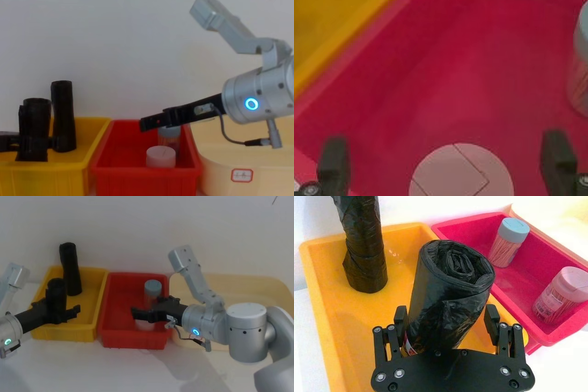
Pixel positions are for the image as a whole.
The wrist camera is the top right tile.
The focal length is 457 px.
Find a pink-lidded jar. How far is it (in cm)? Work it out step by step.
Location: (457, 189)
Edge pixels: (408, 193), (513, 190)
Apparent span = sqrt((513 - 408)^2 + (193 - 190)^2) = 105 px
Actual span ≈ 4.9 cm
Depth = focal length * actual span / apparent span = 457 * 4.9 / 105 = 21.3 cm
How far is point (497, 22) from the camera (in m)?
0.36
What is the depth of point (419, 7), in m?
0.32
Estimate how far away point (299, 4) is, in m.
0.40
